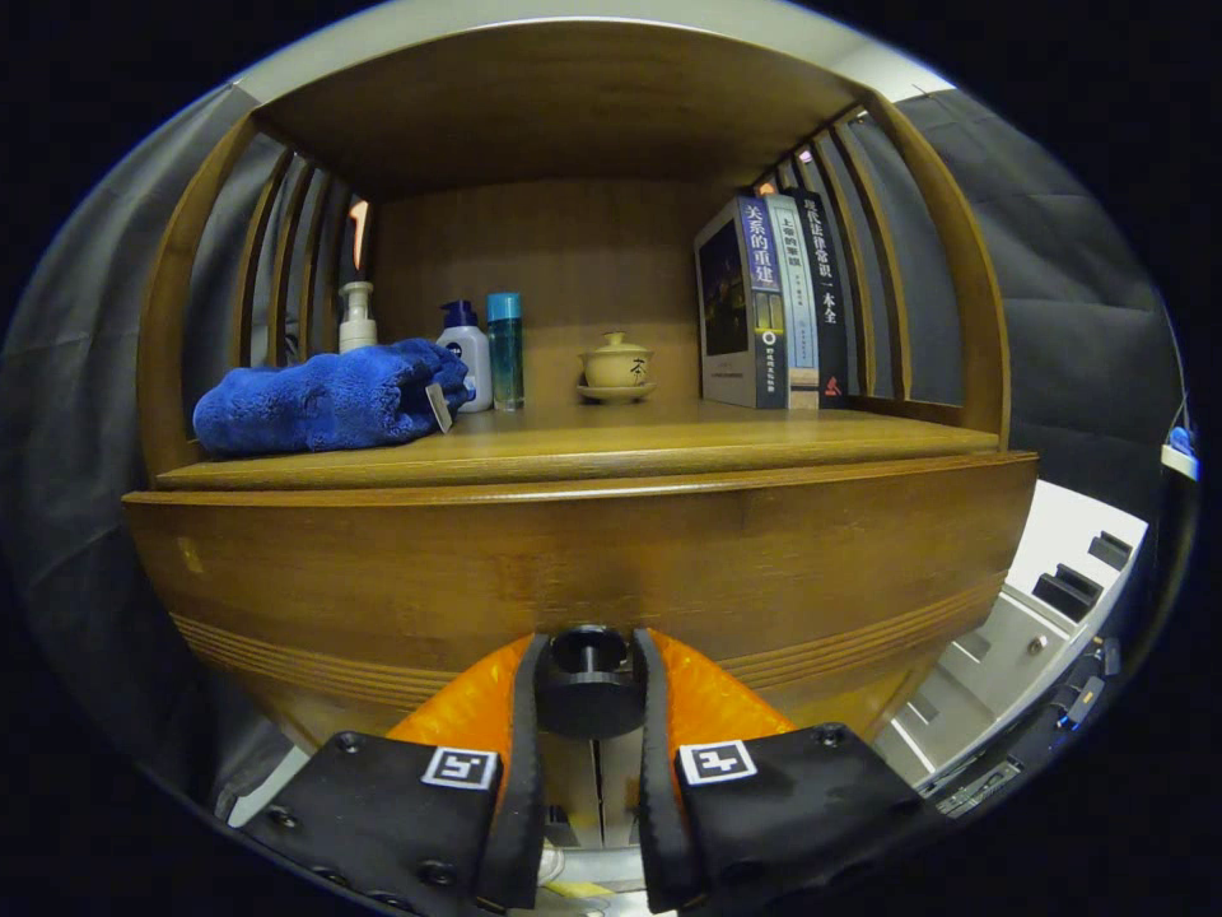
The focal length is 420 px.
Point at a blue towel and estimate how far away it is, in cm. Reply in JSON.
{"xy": [339, 403], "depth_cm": 18.8}
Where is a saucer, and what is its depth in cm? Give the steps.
Pixel: (610, 392)
Endpoints: (582, 394), (651, 391)
Size in the image = sqrt((651 - 582)**2 + (394 - 391)**2) = 69 px
True size ~ 7.3 cm
Distance = focal length * true size / size in the image = 420 * 7.3 / 69 = 44.4 cm
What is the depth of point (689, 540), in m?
0.147
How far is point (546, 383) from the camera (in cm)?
50.5
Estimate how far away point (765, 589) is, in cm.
15.4
